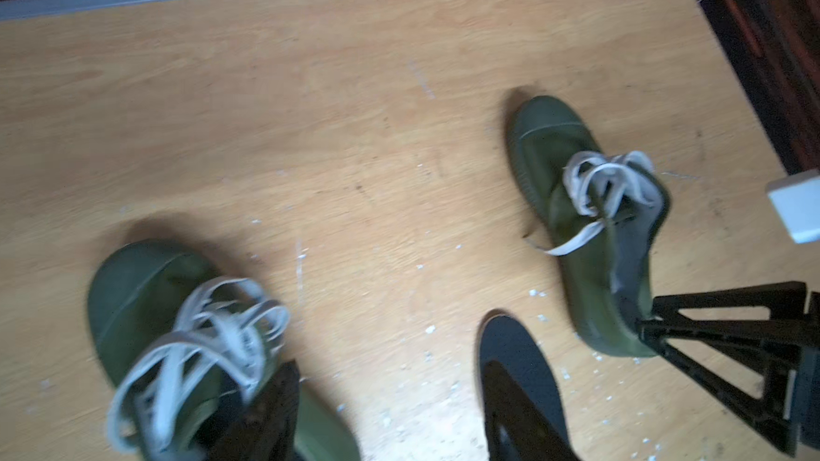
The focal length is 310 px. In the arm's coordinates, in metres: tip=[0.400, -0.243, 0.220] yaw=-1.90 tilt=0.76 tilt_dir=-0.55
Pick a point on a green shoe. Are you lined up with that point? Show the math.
Green shoe: at (601, 203)
Spot straight below the gripper: (335, 316)
Gap right in the image ~ 0.209 m
Gap up in the image ~ 0.087 m
Image right, in the arm's axes = (cos(yaw), sin(yaw)) = (cos(-1.90), sin(-1.90)) = (-0.323, -0.946)
Image up, in the arm's axes = (-sin(yaw), cos(yaw)) = (0.946, -0.323)
Move = gap right * image right + gap up * image up = 0.209 * (-0.323, -0.946) + 0.087 * (0.946, -0.323) = (0.015, -0.226) m
Goal = tip + move = (0.400, -0.243) + (0.015, -0.226) = (0.415, -0.469) m
Distance to move = sqrt(0.015**2 + (-0.226)**2) = 0.226 m
Lined up (within 0.02 m)? 0.226 >= 0.02, so no
